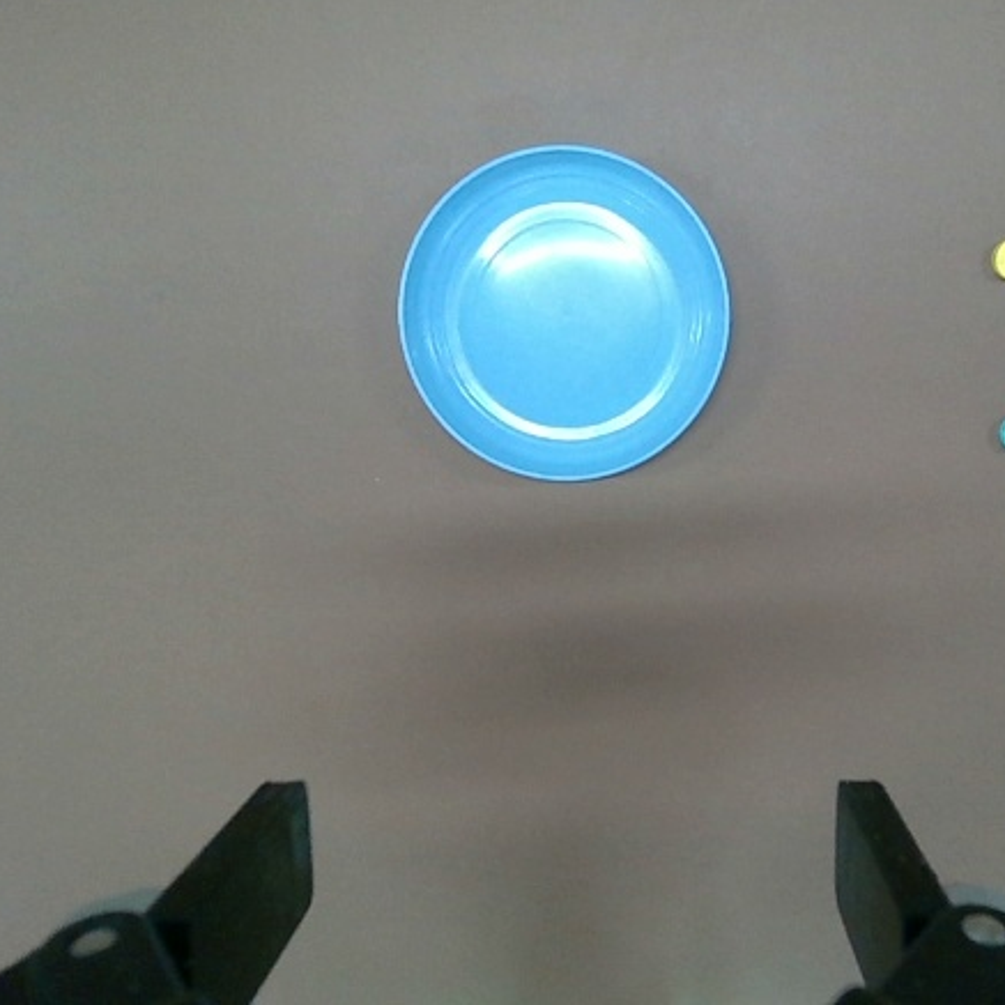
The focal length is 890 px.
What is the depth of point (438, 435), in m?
0.564
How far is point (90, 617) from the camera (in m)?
0.583
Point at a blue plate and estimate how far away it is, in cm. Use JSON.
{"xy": [562, 281], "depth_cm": 54.4}
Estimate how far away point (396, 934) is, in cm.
62.0
